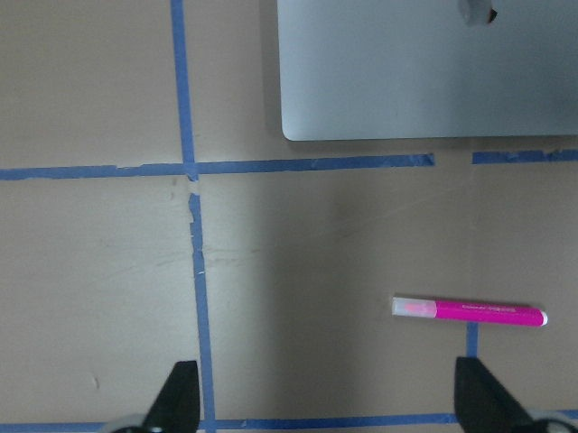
Input: Would a move to the left bring the gripper in line with the pen?
Options: Yes | No
Output: No
